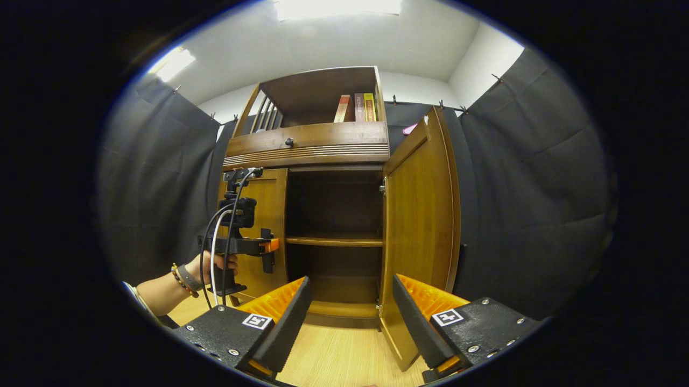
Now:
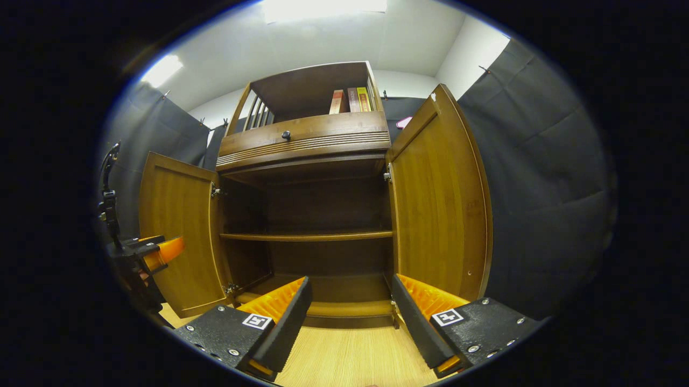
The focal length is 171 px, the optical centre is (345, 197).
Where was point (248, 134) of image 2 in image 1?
[254, 136]
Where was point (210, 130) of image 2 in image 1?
[220, 125]
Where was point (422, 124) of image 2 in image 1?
[414, 144]
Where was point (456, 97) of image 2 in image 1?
[465, 106]
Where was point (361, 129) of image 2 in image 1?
[362, 140]
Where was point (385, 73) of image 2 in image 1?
[396, 76]
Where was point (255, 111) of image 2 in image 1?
[264, 111]
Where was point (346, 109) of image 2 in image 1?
[351, 117]
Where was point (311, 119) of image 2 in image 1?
[315, 127]
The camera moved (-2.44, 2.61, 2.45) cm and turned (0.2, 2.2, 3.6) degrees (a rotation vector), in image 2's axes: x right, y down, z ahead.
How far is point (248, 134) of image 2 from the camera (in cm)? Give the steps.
Match in image 1: (254, 136)
Lens distortion: too large to triangulate
Depth: about 47.0 cm
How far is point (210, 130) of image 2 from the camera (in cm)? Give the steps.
Match in image 1: (220, 125)
Lens distortion: too large to triangulate
Depth: about 111.2 cm
